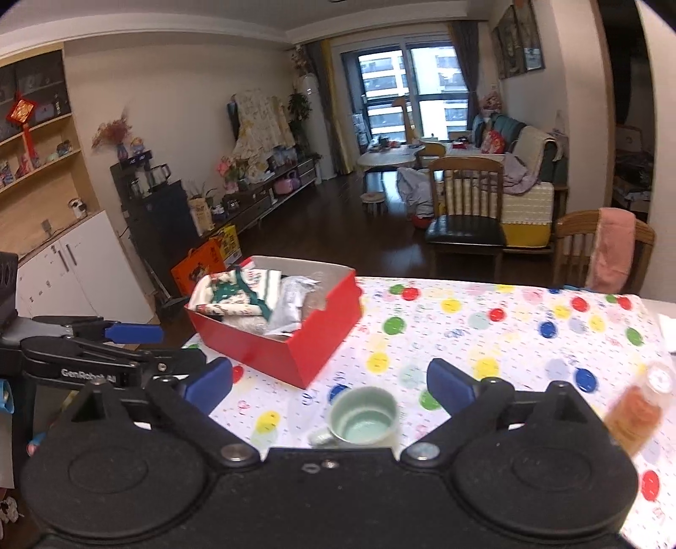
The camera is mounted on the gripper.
### How far is pixel (368, 391) away from pixel (320, 50)? [cm]
That's roughly 487 centimeters.

### Judging by depth only, is pixel (147, 279) nearer to the viewer than pixel (368, 391)? Write 1 for yes and 0 for no.
0

### Any idea how far pixel (330, 180) is from pixel (147, 279)? [cm]
It comes to 304 centimeters.

### From the camera's point of view, which is nearer: pixel (310, 209) or pixel (330, 180)?
Pixel (310, 209) is nearer.

